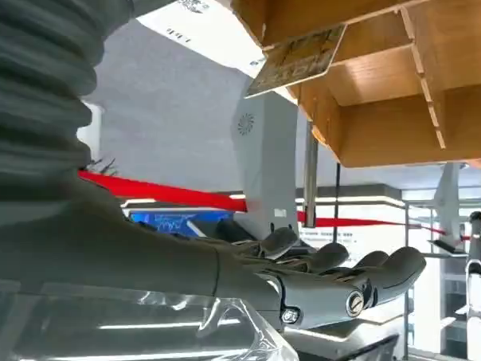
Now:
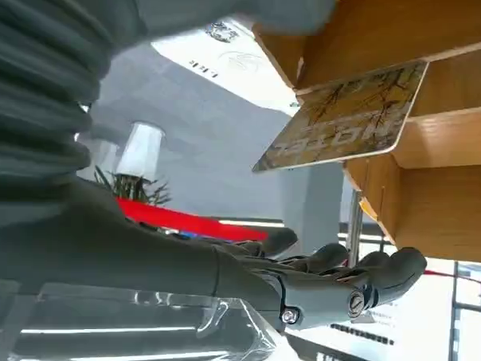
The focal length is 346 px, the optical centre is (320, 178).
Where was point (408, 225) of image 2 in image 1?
[347, 146]
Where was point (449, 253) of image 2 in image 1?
[377, 161]
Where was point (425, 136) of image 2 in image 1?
[354, 79]
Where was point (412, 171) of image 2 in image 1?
[347, 108]
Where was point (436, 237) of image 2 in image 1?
[368, 152]
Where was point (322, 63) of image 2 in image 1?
[278, 27]
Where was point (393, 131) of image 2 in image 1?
[326, 64]
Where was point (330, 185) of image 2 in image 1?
[284, 147]
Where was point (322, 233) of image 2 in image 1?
[281, 192]
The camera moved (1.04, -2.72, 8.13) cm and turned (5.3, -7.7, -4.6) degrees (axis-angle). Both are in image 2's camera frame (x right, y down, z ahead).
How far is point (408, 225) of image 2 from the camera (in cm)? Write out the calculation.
In image 1: (347, 146)
Lens distortion: small
Without the rotation = (347, 146) rotated by (-5.3, 7.7, 4.6) degrees = (396, 182)
Shift in y = 182 - 225 = -43 px
Pixels from centre = 182 - 178 = 4 px
Depth = (focal length * move down - pixels from centre * move ahead) / shift = (346 * (-2.72) - 4 * 8.13) / (-43) = (-941.12 - 32.52) / (-43) = -973.64 / (-43) = 22.6 cm
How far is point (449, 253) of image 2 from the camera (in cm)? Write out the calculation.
In image 1: (377, 161)
Lens distortion: small
Without the rotation = (377, 161) rotated by (-5.3, 7.7, 4.6) degrees = (426, 200)
Shift in y = 200 - 253 = -53 px
Pixels from centre = 200 - 178 = 22 px
Depth = (focal length * move down - pixels from centre * move ahead) / shift = (346 * (-2.72) - 22 * 8.13) / (-53) = (-941.12 - 178.86) / (-53) = -1119.98 / (-53) = 21.1 cm
